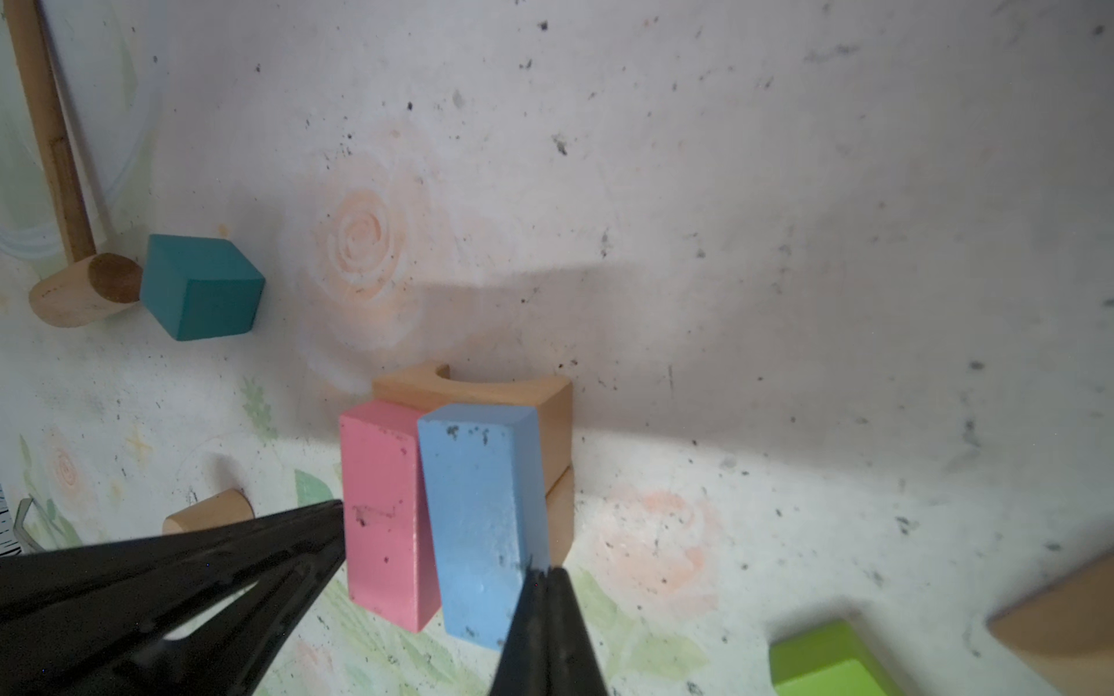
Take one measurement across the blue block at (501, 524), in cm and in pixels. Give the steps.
Actual span ≈ 3.1 cm
Edge pixels: (431, 531), (546, 521)
Apparent span = √((546 − 431)² + (531 − 521)²) = 115 px
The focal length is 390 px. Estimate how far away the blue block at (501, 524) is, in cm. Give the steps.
Depth = focal length × actual span ÷ apparent span = 390 × 3.1 ÷ 115 = 10.5 cm
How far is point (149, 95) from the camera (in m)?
0.19
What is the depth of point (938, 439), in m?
0.10
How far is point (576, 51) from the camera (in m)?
0.11
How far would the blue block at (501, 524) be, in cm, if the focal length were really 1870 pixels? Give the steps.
Depth = focal length × actual span ÷ apparent span = 1870 × 3.1 ÷ 115 = 50.4 cm
